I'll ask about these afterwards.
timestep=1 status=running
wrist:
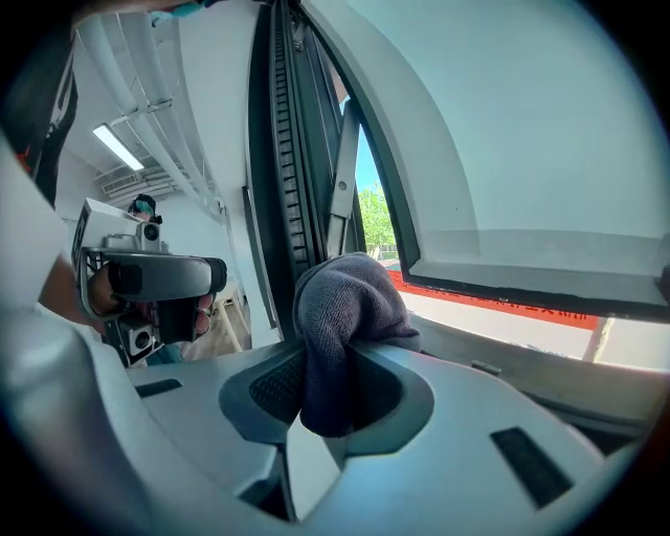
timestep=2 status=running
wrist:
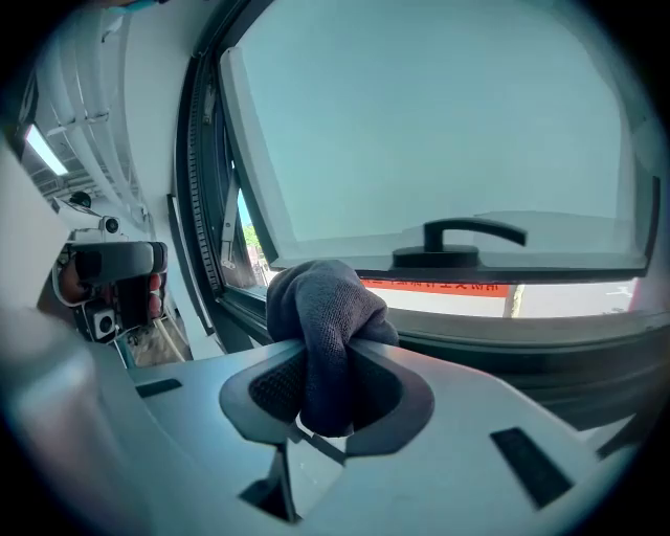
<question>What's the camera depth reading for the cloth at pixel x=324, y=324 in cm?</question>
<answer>I'd say 8.6 cm.</answer>
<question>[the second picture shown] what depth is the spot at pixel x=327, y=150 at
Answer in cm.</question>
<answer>It's roughly 25.0 cm from the lens.</answer>
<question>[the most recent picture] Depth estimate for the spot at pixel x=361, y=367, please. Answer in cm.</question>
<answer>Roughly 7.9 cm.</answer>
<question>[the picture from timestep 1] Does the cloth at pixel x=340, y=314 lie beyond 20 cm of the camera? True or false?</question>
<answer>false</answer>
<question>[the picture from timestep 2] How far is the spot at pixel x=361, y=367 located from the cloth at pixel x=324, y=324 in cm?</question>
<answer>That's roughly 3.3 cm.</answer>
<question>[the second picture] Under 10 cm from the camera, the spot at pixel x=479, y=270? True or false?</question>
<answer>false</answer>
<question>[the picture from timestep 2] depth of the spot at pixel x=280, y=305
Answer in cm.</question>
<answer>It's 10.4 cm away.</answer>
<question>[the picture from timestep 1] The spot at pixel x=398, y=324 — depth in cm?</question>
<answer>Roughly 10.3 cm from the viewpoint.</answer>
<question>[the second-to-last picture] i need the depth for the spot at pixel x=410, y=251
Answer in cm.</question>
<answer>Around 22.9 cm.</answer>
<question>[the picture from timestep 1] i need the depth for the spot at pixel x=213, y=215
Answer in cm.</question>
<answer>I'd say 245.7 cm.</answer>
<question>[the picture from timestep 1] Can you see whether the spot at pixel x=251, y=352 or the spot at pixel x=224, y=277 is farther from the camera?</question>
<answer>My answer is the spot at pixel x=224, y=277.</answer>
